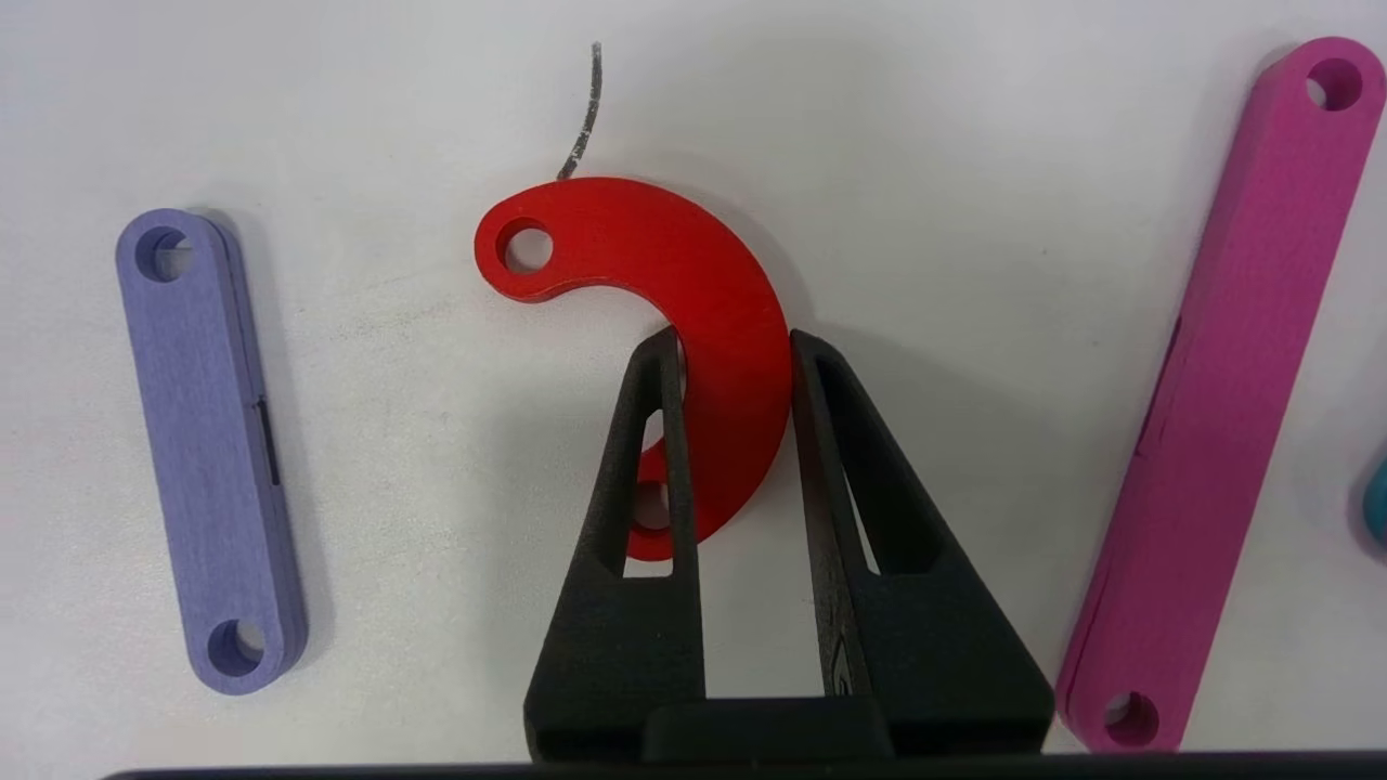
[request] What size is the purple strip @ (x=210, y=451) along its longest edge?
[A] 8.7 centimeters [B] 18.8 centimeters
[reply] A
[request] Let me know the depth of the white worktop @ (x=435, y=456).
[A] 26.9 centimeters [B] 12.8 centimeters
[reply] B
